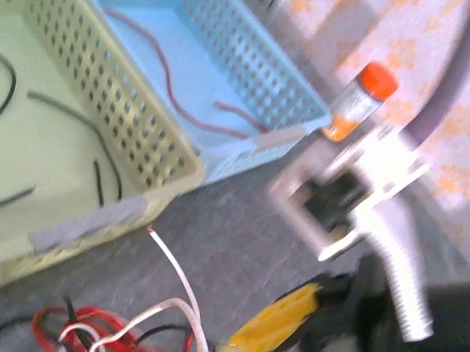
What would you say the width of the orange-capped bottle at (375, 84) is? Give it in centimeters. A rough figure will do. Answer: around 5 cm
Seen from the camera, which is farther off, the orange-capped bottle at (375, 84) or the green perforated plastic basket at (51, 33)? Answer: the orange-capped bottle
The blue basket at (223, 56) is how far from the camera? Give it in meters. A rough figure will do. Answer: around 0.51 m
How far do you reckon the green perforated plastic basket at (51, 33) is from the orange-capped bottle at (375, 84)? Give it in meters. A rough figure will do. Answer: around 0.39 m
